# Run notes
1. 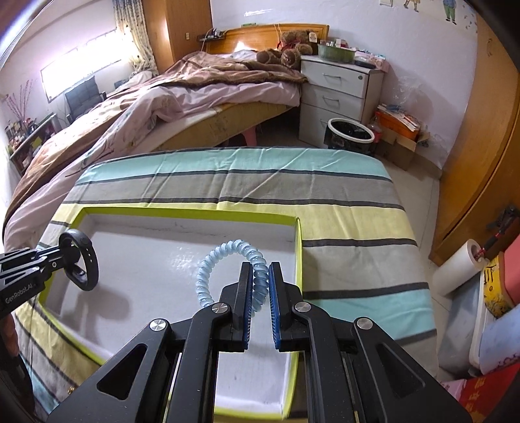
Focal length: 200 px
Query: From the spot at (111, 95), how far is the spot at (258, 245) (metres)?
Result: The spot at (111, 95) and the spot at (258, 245) are 2.509 m apart.
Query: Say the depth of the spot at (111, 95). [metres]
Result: The spot at (111, 95) lies at roughly 1.457 m from the camera.
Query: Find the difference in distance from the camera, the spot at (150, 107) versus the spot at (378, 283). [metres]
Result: The distance from the camera to the spot at (150, 107) minus the distance to the spot at (378, 283) comes out to 0.405 m.
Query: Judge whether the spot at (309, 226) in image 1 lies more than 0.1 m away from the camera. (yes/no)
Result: Yes
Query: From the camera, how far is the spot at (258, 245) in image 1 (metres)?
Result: The camera sees the spot at (258, 245) in image 1 at a depth of 0.181 m.
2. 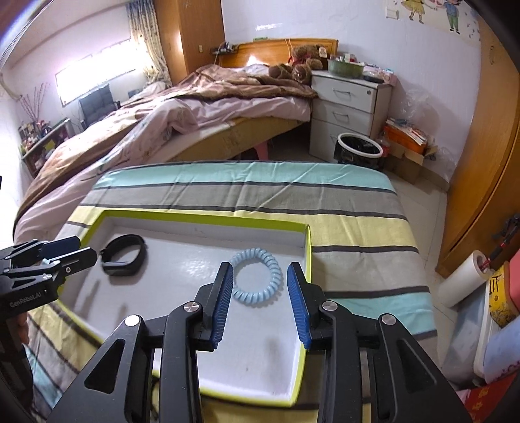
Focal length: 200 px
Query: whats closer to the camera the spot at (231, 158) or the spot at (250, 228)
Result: For the spot at (231, 158) versus the spot at (250, 228), closer to the camera is the spot at (250, 228).
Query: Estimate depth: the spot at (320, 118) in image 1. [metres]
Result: The estimated depth of the spot at (320, 118) in image 1 from the camera is 1.030 m.
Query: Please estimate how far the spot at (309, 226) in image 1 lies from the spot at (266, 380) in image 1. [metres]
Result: The actual distance between the spot at (309, 226) in image 1 and the spot at (266, 380) in image 1 is close to 0.145 m.
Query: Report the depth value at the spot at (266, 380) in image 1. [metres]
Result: The spot at (266, 380) in image 1 lies at roughly 0.109 m from the camera.
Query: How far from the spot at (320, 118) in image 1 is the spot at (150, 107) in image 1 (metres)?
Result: The actual distance between the spot at (150, 107) in image 1 and the spot at (320, 118) in image 1 is close to 0.903 m.
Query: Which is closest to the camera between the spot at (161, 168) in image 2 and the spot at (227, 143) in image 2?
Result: Out of the spot at (161, 168) in image 2 and the spot at (227, 143) in image 2, closest to the camera is the spot at (161, 168) in image 2.
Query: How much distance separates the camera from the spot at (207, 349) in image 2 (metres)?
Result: Relative to the camera, the spot at (207, 349) in image 2 sits at a depth of 0.065 m.
